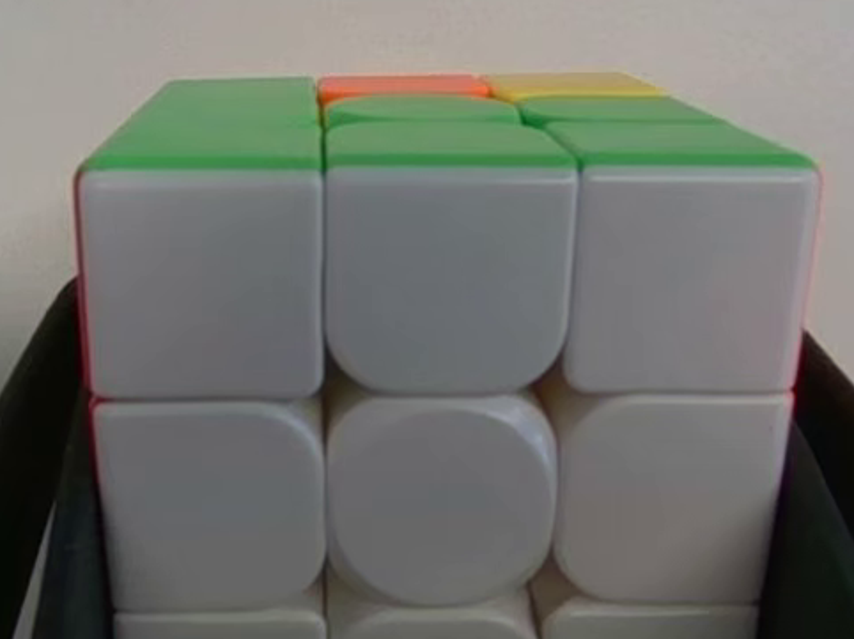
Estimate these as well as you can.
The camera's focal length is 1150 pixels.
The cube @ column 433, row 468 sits 9.9 cm from the camera.
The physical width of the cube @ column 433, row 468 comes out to 2.0 cm.
